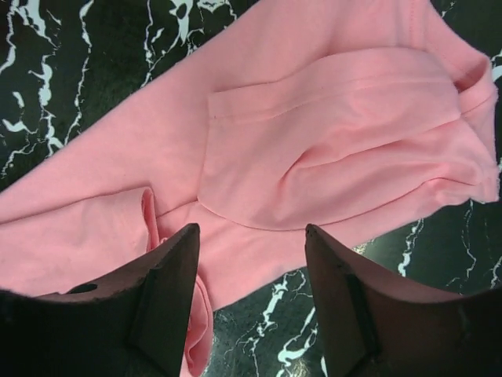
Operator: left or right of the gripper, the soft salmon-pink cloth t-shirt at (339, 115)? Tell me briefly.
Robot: The answer is right.
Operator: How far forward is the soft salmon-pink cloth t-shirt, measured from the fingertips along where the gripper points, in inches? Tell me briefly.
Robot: 3.6in along the approach axis.
